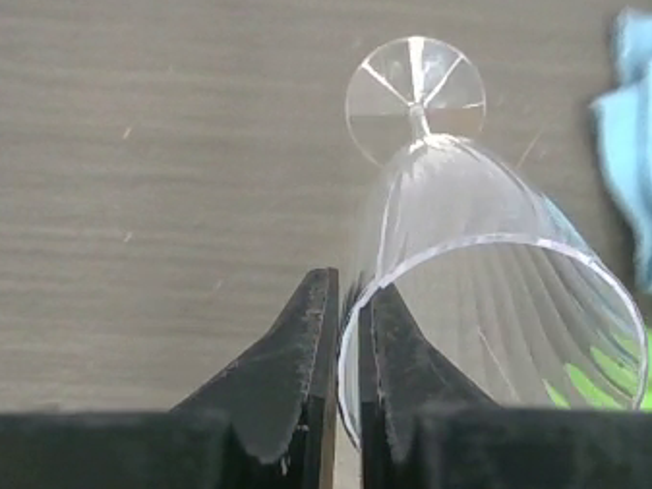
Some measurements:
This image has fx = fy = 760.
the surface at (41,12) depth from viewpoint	0.53 m.
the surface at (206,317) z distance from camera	0.49 m.
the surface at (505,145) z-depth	0.53 m.
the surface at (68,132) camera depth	0.51 m.
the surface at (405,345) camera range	0.11 m.
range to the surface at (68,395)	0.47 m.
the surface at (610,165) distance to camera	0.51 m.
